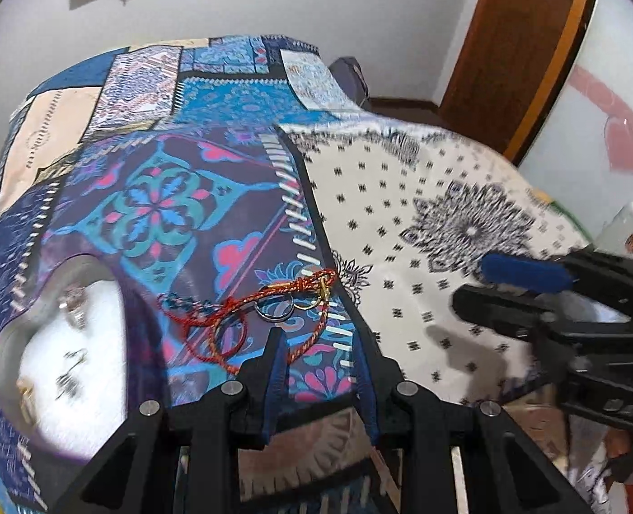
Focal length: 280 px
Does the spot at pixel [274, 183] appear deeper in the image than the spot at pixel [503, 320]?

Yes.

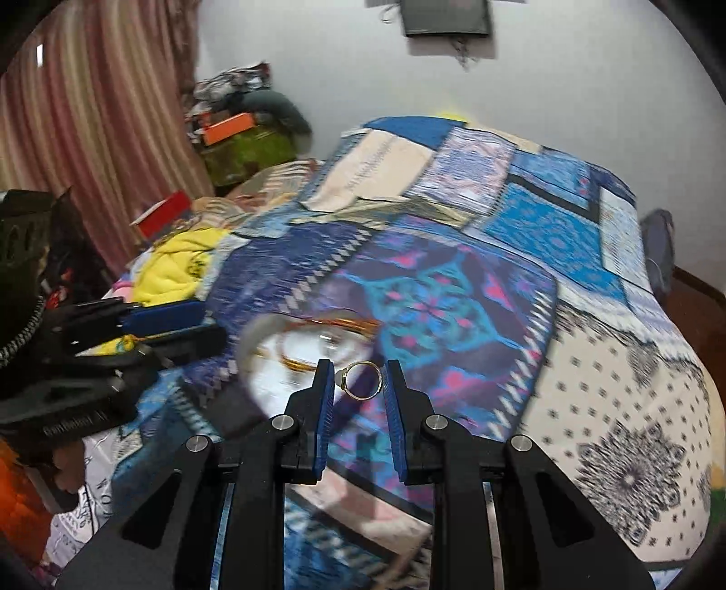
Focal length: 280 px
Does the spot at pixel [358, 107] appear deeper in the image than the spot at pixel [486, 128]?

Yes.

